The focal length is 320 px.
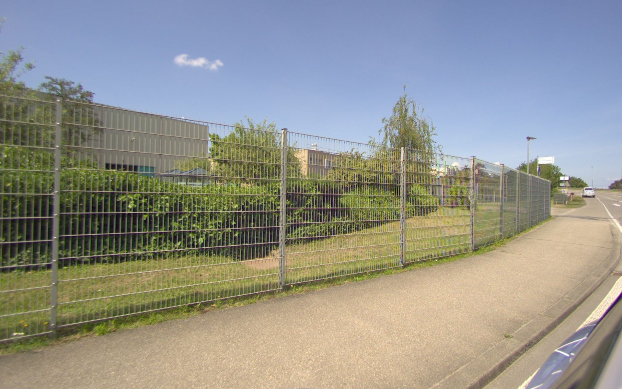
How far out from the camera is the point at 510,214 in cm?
952

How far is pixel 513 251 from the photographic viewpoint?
731 cm

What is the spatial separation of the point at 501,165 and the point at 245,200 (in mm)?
6911

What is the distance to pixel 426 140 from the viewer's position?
73.0 feet

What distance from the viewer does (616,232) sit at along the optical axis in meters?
11.5

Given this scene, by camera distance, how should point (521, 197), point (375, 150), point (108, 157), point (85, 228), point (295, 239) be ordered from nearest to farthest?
point (85, 228) → point (295, 239) → point (521, 197) → point (375, 150) → point (108, 157)

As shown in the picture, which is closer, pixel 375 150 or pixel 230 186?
pixel 230 186

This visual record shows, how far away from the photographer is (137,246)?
523 cm

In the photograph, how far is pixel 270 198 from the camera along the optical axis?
7137 millimetres

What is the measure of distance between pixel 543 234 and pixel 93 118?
41.3 m

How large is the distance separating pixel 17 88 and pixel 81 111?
3564 cm

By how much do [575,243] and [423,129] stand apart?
16.1m

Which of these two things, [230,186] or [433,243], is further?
[433,243]

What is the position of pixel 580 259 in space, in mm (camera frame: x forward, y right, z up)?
(6744, 5729, -1387)

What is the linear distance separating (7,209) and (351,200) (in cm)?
748

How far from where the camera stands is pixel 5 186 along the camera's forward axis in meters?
4.28

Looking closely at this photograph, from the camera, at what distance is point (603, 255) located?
7225mm

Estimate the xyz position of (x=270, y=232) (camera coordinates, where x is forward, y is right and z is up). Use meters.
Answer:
(7.03, -0.78, -0.88)

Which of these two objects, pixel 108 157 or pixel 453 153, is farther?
pixel 108 157

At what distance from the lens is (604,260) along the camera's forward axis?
22.1 ft

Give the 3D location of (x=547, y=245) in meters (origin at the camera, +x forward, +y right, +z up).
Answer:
(8.23, 6.17, -1.35)

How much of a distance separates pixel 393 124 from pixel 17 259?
67.6 feet

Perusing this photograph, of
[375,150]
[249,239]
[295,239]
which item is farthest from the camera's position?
[375,150]
